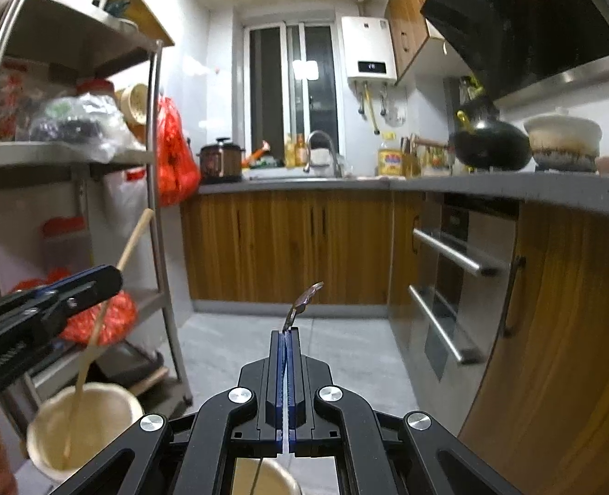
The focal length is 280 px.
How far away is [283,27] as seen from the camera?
1862 mm

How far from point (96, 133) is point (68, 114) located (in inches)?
3.37

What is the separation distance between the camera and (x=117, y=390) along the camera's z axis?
13.3cm

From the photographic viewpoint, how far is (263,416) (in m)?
0.070

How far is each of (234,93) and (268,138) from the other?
447mm

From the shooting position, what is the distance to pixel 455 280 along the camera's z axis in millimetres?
680

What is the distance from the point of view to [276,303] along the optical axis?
1.621 m

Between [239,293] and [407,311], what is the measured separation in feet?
3.134

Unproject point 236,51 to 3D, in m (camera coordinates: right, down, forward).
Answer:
(-0.495, -1.549, 1.796)

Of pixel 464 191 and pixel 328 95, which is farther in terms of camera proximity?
pixel 328 95

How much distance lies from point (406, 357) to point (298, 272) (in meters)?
0.743

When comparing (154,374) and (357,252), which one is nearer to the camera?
(154,374)

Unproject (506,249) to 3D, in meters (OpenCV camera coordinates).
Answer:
(0.381, -0.005, 0.437)

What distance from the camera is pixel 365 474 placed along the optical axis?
0.046m

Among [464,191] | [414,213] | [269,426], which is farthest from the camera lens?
[414,213]

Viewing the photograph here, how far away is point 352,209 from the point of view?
1.474 m

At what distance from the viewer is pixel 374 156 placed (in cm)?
190.3

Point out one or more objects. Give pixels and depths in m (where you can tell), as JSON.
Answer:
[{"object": "thin metal utensil", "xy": [301, 302]}, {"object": "sink tap", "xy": [337, 166], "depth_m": 1.852}, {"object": "window", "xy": [293, 89]}, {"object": "metal shelf rack", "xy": [160, 241], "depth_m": 0.768}]
